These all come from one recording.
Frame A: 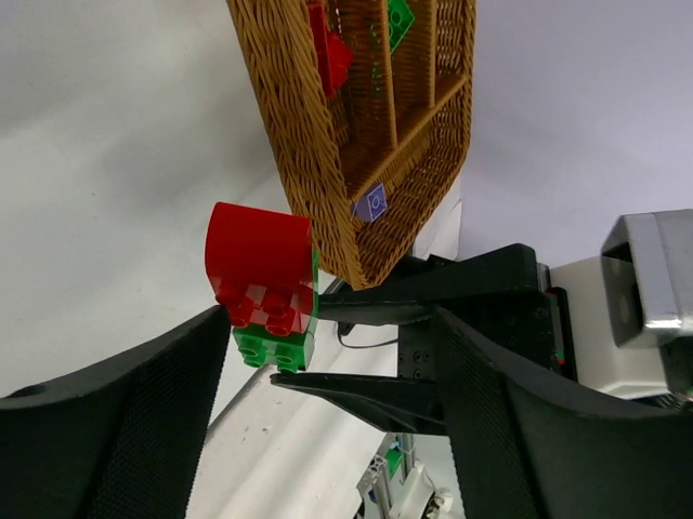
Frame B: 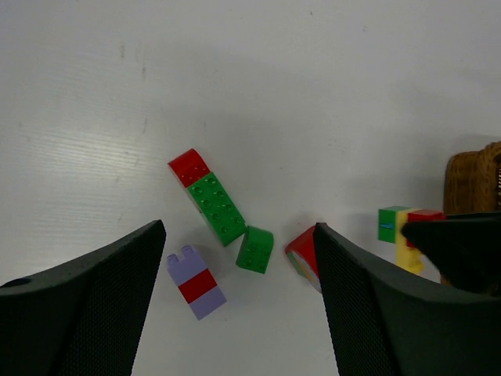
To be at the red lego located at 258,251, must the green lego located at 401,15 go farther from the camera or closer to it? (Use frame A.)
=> closer
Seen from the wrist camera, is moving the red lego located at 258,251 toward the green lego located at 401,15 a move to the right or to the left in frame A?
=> right
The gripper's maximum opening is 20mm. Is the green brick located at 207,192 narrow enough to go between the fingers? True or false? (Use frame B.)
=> false
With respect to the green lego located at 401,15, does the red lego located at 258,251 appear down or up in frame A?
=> down
